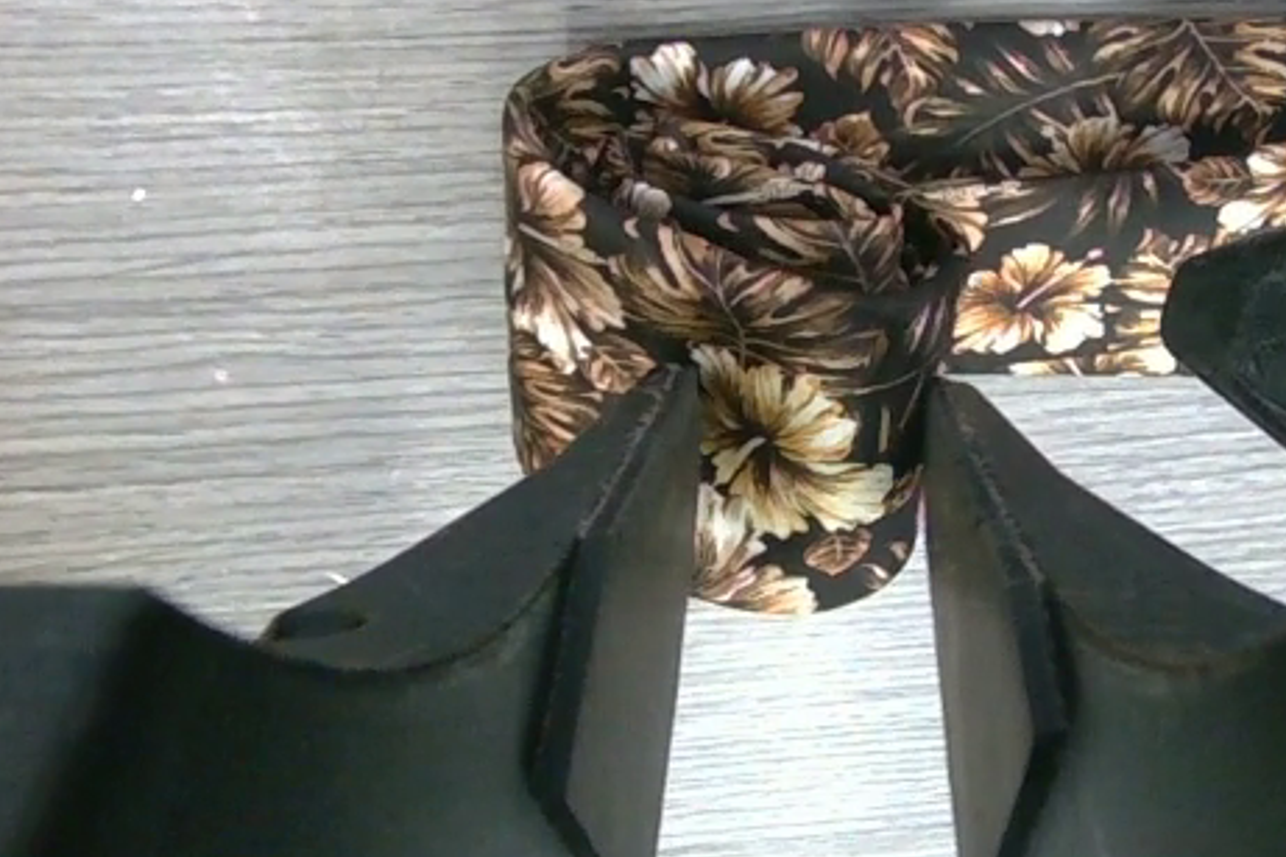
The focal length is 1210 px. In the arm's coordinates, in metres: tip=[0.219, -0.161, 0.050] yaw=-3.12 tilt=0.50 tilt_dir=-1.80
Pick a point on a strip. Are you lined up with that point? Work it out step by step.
Strip: pixel (838, 210)
Spot straight below the gripper: (805, 403)
Error right in the image ≈ 0.004 m
Error up in the image ≈ 0.025 m
Image right, in the arm's axes = (cos(yaw), sin(yaw)) = (cos(-3.12), sin(-3.12)) = (-1.000, -0.022)
Image up, in the arm's axes = (-sin(yaw), cos(yaw)) = (0.022, -1.000)
Move = error right × image right + error up × image up = 0.004 × (-1.000, -0.022) + 0.025 × (0.022, -1.000) = (-0.003, -0.025) m
Goal = tip + move = (0.219, -0.161) + (-0.003, -0.025) = (0.216, -0.186) m
Distance to move = √((-0.003)² + (-0.025)²) = 0.025 m
Lined up (within 0.02 m)? 0.025 ≥ 0.02, so no
